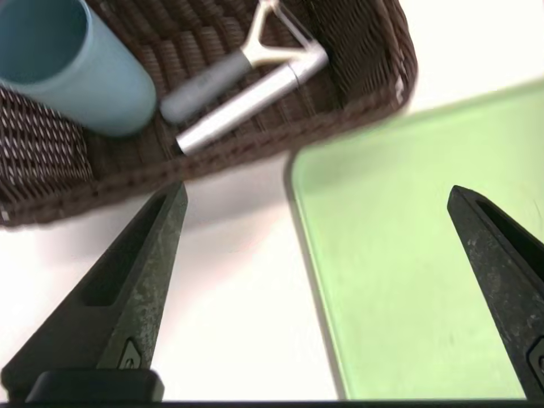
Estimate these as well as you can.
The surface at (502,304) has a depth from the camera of 91 mm.
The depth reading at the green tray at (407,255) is 288 mm.
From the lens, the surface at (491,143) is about 295 mm away.
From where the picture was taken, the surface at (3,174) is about 260 mm away.
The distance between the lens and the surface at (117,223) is 334 mm.
